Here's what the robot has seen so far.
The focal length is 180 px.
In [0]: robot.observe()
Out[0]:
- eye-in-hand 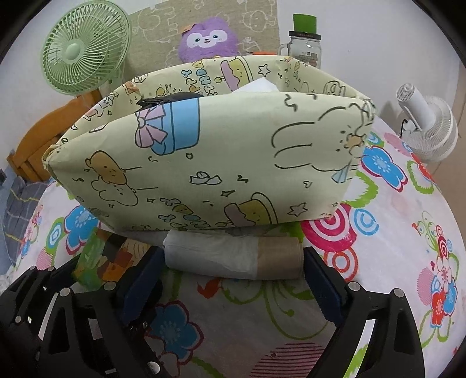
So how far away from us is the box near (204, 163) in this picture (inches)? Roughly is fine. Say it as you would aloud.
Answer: three inches
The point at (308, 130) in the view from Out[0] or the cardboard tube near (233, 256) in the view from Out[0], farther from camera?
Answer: the cardboard tube near (233, 256) in the view from Out[0]
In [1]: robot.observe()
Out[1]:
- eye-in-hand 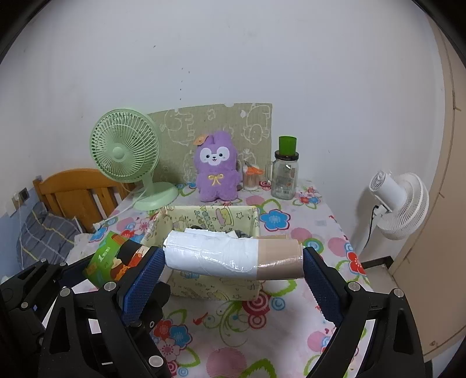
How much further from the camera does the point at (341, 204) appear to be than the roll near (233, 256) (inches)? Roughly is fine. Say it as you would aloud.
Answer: twenty-three inches
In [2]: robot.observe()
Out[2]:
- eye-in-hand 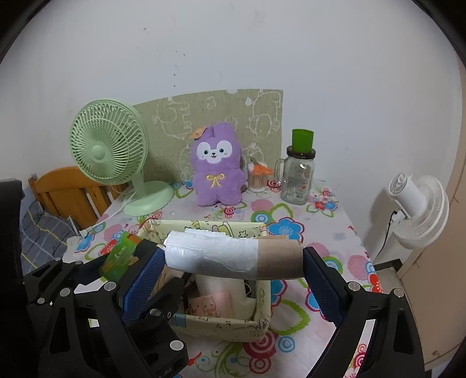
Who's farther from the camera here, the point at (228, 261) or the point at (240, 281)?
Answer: the point at (240, 281)
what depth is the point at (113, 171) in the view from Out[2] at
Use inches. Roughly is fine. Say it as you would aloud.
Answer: thirteen inches
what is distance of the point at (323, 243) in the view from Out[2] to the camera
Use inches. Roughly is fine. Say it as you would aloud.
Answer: thirteen inches
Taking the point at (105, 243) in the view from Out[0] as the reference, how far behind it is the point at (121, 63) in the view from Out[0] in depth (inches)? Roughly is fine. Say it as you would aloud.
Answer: five inches
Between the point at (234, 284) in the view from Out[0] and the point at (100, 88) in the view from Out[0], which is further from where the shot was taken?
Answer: the point at (100, 88) in the view from Out[0]
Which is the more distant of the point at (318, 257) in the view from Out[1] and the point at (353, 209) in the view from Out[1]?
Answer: the point at (353, 209) in the view from Out[1]
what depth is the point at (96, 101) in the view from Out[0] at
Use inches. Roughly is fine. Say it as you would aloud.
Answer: fifteen inches
